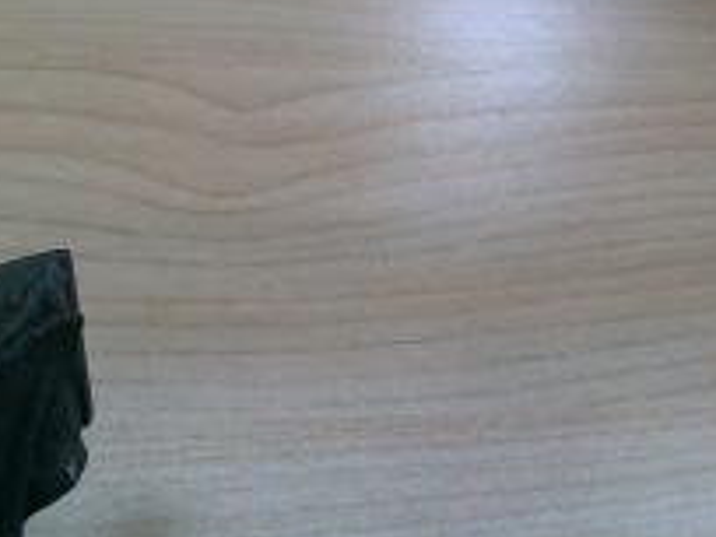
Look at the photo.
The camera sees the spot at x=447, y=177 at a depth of 157 millimeters.
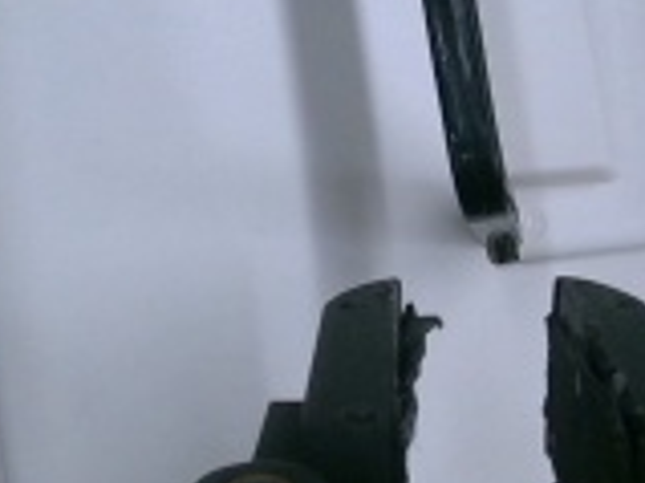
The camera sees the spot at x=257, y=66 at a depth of 154 millimeters.
